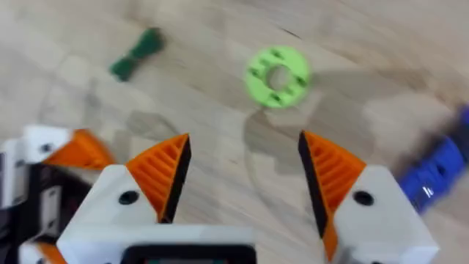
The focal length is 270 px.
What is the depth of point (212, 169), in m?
0.439
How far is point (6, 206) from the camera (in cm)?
28.2
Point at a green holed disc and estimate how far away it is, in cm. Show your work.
Pixel: (277, 56)
Endpoints: (245, 77), (308, 77)
Size in the image = 308 − 245 = 63 px
Physical size ≈ 8.9 cm
Distance = focal length × physical size ÷ size in the image = 270 × 8.9 ÷ 63 = 38.1 cm
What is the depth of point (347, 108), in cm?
38.5
